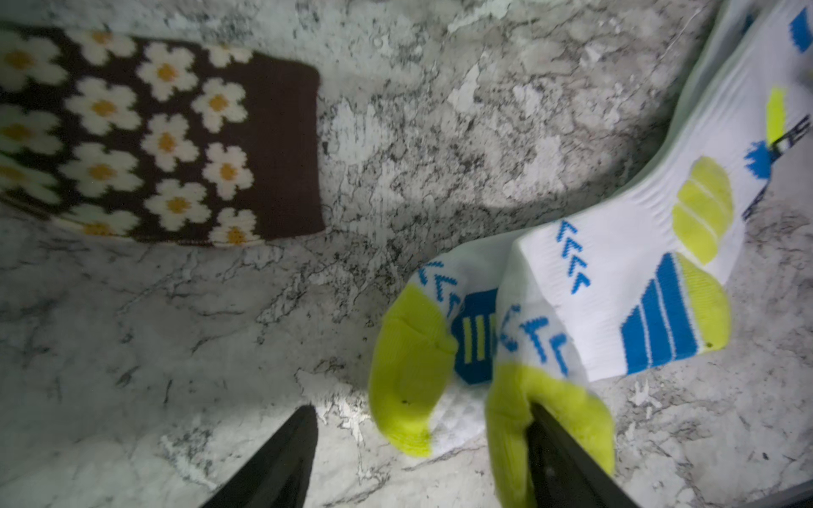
**Question:** Is the sock at x=427, y=418 at a distance of less than 0.04 metres from the tips of the gripper fingers?
**Answer:** Yes

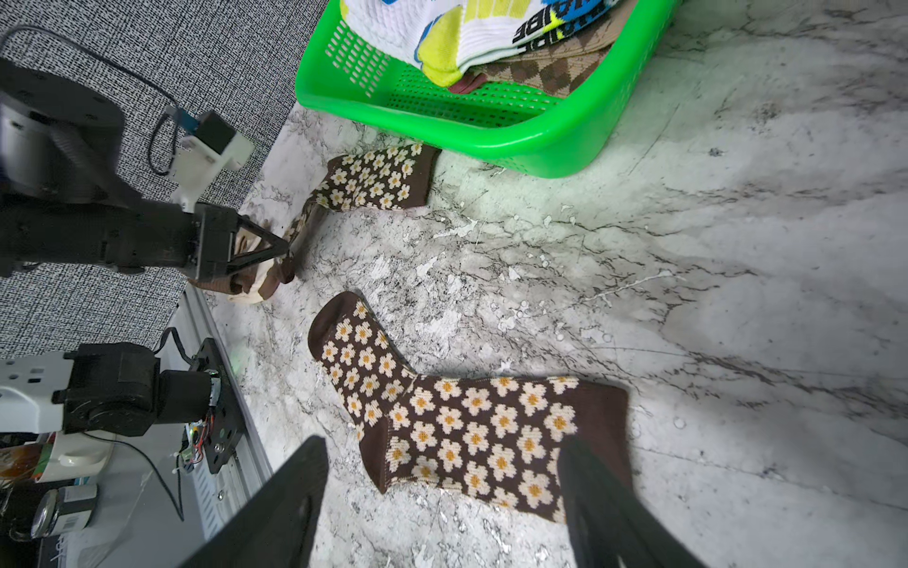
**Question:** Is the basket at x=540, y=135 at a distance of less than 0.08 metres from the tips of the gripper fingers?
**Answer:** No

